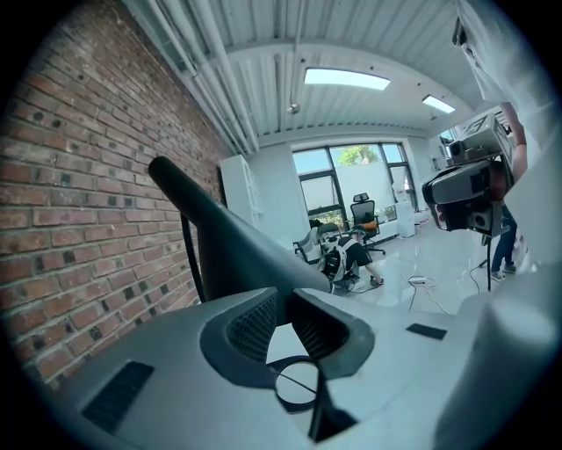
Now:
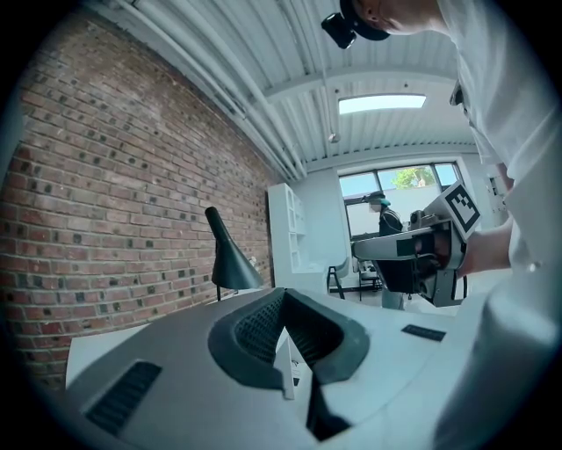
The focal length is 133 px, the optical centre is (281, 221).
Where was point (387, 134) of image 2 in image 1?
[343, 112]
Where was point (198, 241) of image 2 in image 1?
[141, 237]
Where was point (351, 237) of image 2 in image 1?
[308, 212]
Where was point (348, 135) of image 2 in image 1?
[304, 109]
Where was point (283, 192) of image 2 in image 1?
[239, 166]
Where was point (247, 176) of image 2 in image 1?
[195, 145]
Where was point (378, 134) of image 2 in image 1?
[335, 110]
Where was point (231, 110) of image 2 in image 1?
[180, 65]
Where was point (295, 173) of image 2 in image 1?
[246, 147]
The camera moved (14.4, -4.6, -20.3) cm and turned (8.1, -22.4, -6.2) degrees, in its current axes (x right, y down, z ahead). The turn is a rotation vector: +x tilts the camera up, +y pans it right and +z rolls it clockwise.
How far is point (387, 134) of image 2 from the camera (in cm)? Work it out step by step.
In image 1: (343, 112)
Lens distortion: too large to triangulate
Depth by eye: about 193.6 cm
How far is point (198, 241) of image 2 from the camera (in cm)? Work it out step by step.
In image 1: (141, 237)
Lens distortion: too large to triangulate
Depth by eye: about 81.4 cm
